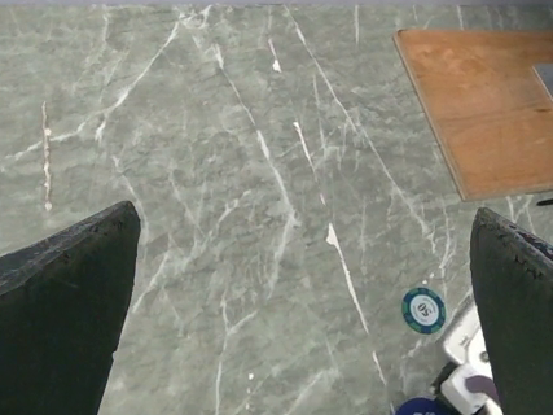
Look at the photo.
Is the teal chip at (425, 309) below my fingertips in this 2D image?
Yes.
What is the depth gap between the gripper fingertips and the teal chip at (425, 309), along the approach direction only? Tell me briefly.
4.6 inches from the fingertips.
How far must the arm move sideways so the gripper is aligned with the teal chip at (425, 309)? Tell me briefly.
3.5 inches right.
